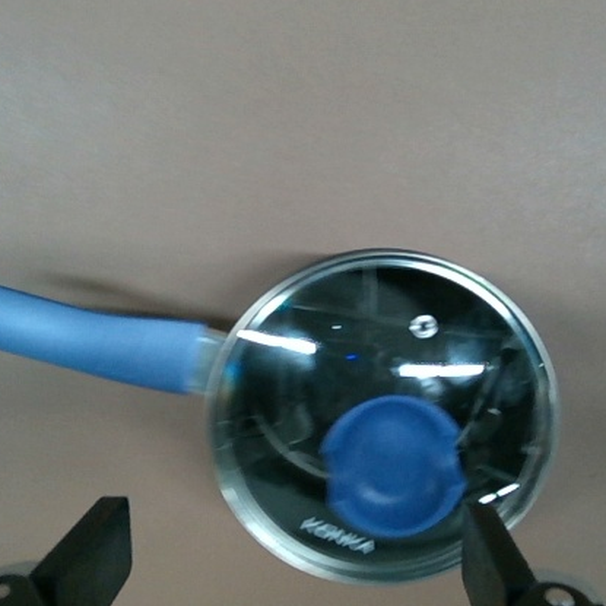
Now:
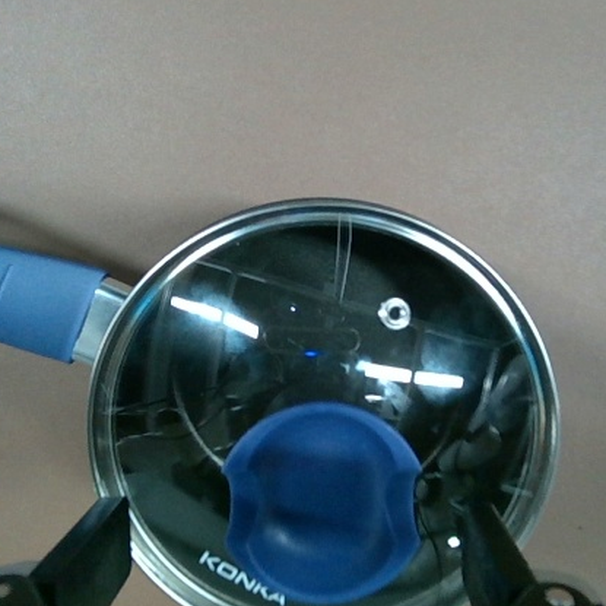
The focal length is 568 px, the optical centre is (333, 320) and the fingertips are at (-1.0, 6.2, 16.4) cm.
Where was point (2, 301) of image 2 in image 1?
[134, 356]
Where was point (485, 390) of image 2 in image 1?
[498, 372]
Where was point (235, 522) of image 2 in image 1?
[336, 486]
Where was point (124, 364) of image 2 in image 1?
[231, 389]
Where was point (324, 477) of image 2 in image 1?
[394, 447]
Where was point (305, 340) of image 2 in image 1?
[361, 353]
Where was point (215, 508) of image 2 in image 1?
[298, 490]
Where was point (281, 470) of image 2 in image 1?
[363, 446]
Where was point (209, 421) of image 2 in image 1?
[285, 421]
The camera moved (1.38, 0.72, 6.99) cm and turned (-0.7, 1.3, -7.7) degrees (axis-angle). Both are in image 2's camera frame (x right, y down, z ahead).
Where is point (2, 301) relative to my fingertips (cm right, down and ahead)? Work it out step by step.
In image 1: (134, 356)
Lens distortion: small
Corrected for the turn = (134, 356) rotated by (0.7, -1.3, 7.7) degrees = (117, 321)
Shift in x = 117 - 2 = 115 px
Pixels from centre = 117 - 333 = -216 px
Depth = (focal length * move right - pixels from centre * move ahead) / shift = (568 * 1.38 - (-216) * 6.99) / 115 = (783.84 - (-1509.84)) / 115 = 2293.68 / 115 = 19.9 cm
Right of the camera = (x - centre x) * depth / focal length = (2 - 333) * 19.9 / 568 = -11.6 cm
Down from the camera = (y - centre y) * depth / focal length = (301 - 320) * 19.9 / 568 = -0.7 cm
Offset = (right, down, depth) - fingertips = (-11.6, -0.7, 19.9) - (-1.0, 6.2, 16.4) = (-10.6, -6.9, 3.5) cm
Would closing now pinch that exact spot? no
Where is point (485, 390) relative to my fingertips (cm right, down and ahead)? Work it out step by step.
In image 1: (498, 372)
Lens distortion: small
Corrected for the turn = (498, 372) rotated by (0.7, -1.3, 7.7) degrees = (476, 385)
Shift in x = 476 - 485 = -9 px, too small to triangulate
Depth ≈ 19.8 cm
Right of the camera = (x - centre x) * depth / focal length = (485 - 333) * 19.8 / 568 = 5.3 cm
Down from the camera = (y - centre y) * depth / focal length = (390 - 320) * 19.8 / 568 = 2.4 cm
Offset = (right, down, depth) - fingertips = (5.3, 2.4, 19.8) - (-1.0, 6.2, 16.4) = (6.3, -3.8, 3.4) cm
Would closing now pinch that exact spot? no
